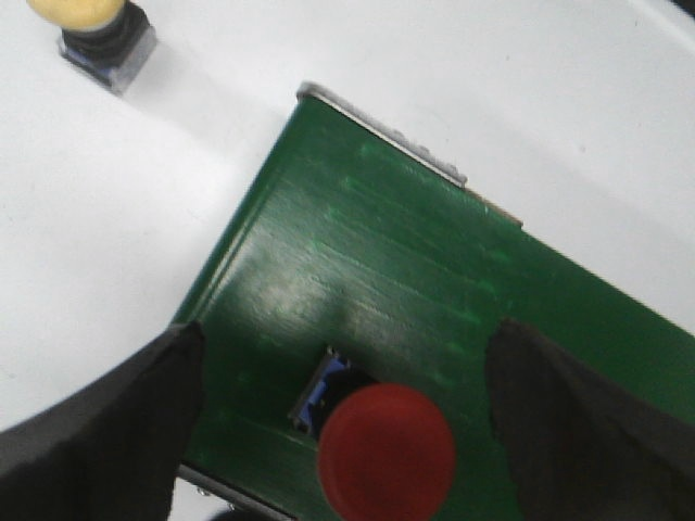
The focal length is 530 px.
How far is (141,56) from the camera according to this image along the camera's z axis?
0.270 m

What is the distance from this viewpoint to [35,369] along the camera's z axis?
26.0cm

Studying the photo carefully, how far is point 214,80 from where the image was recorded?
0.286 m

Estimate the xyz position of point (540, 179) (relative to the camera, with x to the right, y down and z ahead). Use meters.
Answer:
(0.115, -0.034, 0.320)

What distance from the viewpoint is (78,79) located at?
27.3 centimetres

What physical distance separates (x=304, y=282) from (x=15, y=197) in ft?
0.515

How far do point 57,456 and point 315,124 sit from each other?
174mm

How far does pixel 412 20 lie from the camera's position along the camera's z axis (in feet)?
1.019

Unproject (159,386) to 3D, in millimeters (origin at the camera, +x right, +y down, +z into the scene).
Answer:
(-34, 27, 97)

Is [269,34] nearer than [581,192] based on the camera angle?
Yes

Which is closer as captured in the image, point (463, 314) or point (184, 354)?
point (184, 354)

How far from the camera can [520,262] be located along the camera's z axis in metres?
0.237

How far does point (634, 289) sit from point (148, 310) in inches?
11.12

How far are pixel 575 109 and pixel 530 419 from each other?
10.77 inches

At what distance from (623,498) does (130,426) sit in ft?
0.240

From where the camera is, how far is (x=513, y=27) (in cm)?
32.4

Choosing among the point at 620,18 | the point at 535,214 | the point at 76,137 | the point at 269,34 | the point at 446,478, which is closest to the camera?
the point at 446,478

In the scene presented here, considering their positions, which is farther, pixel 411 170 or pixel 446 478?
pixel 411 170

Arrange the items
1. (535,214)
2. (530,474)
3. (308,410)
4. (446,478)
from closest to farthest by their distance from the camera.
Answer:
(530,474) < (446,478) < (308,410) < (535,214)

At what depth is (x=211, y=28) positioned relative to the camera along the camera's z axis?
0.288 metres

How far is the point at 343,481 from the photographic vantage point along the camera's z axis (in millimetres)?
153

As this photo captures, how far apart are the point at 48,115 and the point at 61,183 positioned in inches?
1.38

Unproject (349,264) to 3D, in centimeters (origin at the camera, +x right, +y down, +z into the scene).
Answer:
(0.0, 1.2, 22.2)
